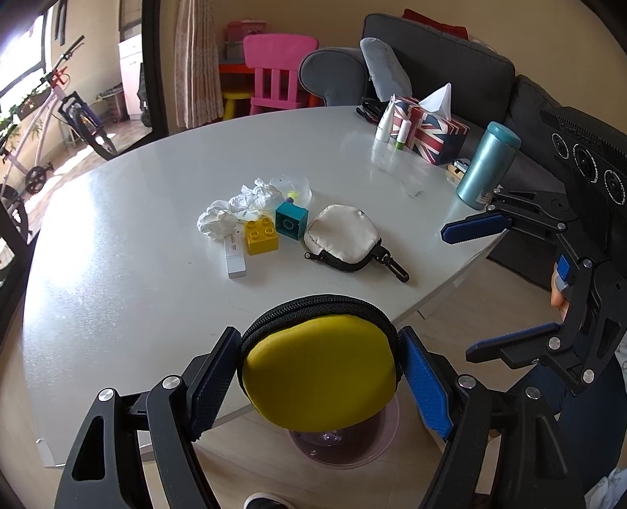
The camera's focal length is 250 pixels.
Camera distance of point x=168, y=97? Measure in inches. Roughly 42.1in.
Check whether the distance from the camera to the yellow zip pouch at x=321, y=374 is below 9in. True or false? True.
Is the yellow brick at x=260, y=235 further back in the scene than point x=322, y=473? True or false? False.
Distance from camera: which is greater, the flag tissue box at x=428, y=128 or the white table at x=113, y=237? The flag tissue box is farther.
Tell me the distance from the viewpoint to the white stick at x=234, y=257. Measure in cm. It's about 24.6cm away.
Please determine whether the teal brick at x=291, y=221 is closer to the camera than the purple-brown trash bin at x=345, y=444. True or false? True.
